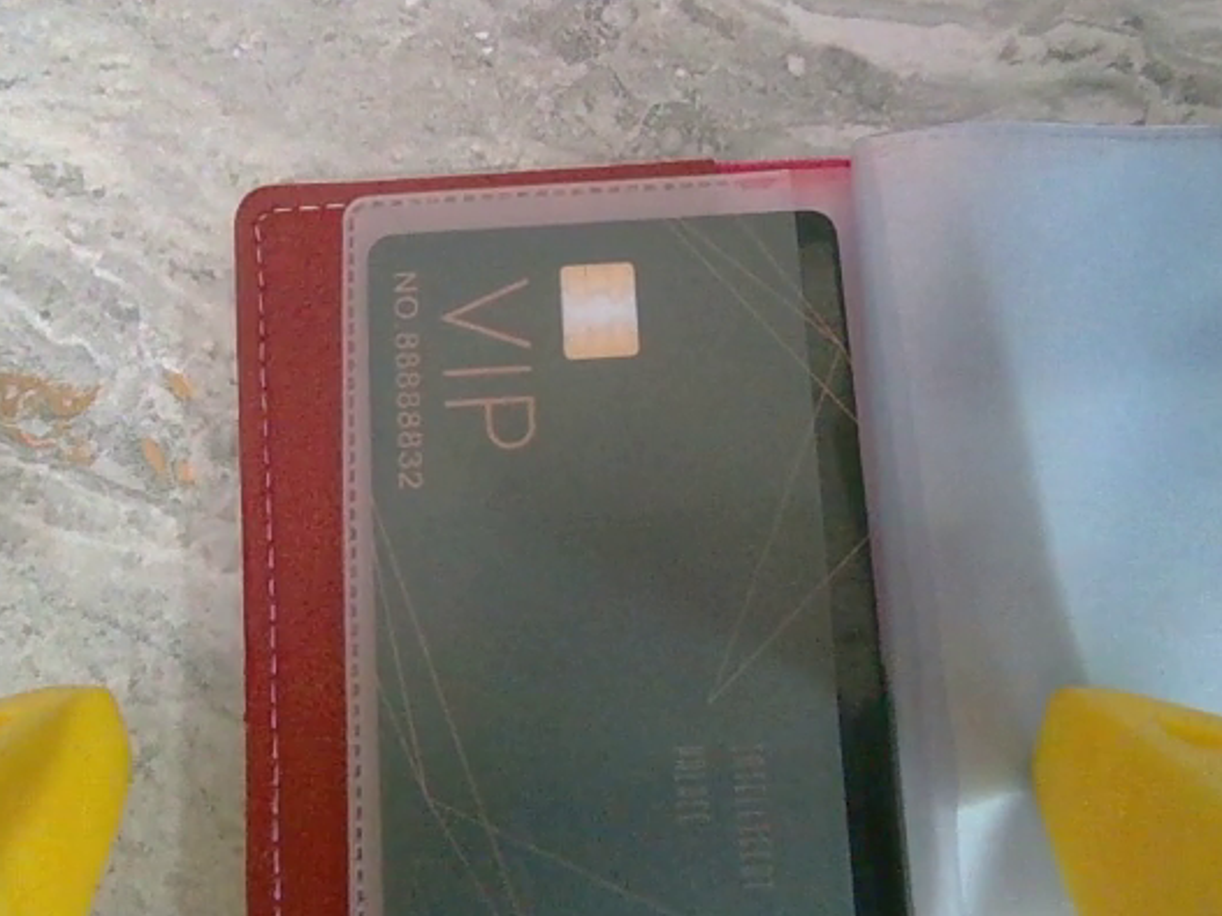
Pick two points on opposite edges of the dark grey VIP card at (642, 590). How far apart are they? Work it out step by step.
Actual size ≈ 5.5 cm
Edges: (377, 601), (871, 581)
Size in the image = √((871 - 377)² + (601 - 581)²) = 494 px
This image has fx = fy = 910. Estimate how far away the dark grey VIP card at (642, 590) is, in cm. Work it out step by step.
Distance = focal length · actual size / size in the image = 910 · 5.5 / 494 = 10.1 cm
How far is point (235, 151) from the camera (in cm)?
11.8
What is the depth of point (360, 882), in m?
0.098
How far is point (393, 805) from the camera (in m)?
0.099
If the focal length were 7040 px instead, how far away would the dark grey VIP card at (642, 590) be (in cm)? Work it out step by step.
Distance = focal length · actual size / size in the image = 7040 · 5.5 / 494 = 78.4 cm
